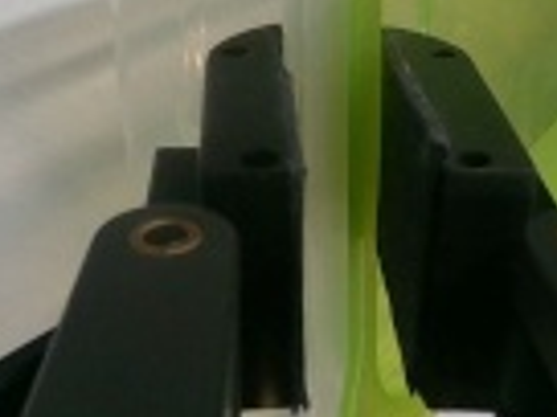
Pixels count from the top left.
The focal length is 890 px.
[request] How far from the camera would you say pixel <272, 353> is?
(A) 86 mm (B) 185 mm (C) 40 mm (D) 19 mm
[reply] (A) 86 mm
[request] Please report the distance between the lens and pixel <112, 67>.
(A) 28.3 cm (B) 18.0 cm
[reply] (B) 18.0 cm
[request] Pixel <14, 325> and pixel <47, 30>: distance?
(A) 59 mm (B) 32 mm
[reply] (A) 59 mm
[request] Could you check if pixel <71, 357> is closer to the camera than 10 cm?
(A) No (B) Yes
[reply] (B) Yes
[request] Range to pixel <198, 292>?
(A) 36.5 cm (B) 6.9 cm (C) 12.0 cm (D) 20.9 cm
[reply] (B) 6.9 cm
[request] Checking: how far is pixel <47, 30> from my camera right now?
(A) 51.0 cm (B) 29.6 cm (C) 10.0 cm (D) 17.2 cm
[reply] (D) 17.2 cm
